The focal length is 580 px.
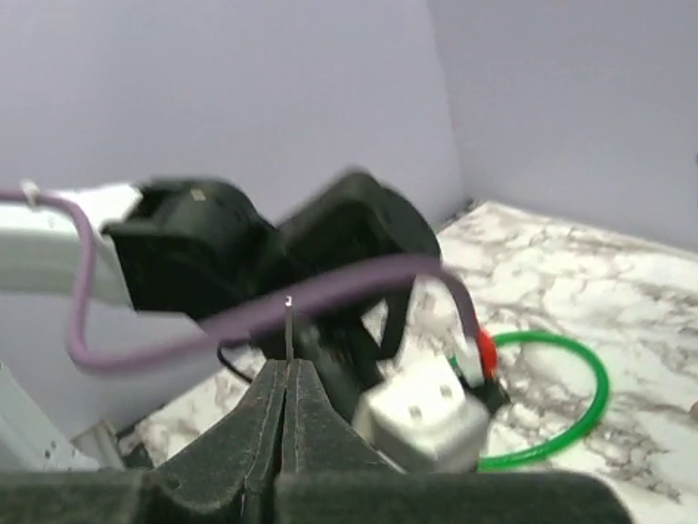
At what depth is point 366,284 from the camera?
0.980 feet

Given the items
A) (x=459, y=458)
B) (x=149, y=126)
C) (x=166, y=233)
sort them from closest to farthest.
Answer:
1. (x=459, y=458)
2. (x=166, y=233)
3. (x=149, y=126)

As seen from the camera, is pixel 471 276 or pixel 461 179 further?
pixel 461 179

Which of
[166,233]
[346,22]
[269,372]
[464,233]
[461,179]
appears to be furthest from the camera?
[461,179]

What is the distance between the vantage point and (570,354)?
0.696 meters

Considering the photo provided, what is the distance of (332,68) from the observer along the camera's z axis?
0.882 m

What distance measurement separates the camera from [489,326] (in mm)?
777

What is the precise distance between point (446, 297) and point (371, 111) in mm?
322

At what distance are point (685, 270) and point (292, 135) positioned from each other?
0.563 metres

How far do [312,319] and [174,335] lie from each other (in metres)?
0.581

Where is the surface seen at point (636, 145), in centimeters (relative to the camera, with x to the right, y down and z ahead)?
(37.4, -15.1, 78.5)

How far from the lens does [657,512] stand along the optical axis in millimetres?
509

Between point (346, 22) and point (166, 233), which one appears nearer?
point (166, 233)

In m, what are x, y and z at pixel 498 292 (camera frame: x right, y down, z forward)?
(0.210, 0.045, 0.833)

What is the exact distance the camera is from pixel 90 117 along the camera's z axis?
704mm

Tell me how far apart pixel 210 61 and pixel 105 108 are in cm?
15.2

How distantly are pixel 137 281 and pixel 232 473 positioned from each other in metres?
0.261

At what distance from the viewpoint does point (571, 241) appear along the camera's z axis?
88.9 centimetres

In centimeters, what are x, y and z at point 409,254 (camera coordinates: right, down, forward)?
(3.1, -0.3, 30.5)

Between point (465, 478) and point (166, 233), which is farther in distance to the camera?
point (166, 233)

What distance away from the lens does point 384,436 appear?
0.844 ft

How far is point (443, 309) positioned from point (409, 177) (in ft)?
0.942

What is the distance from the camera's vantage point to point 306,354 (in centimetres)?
32.4
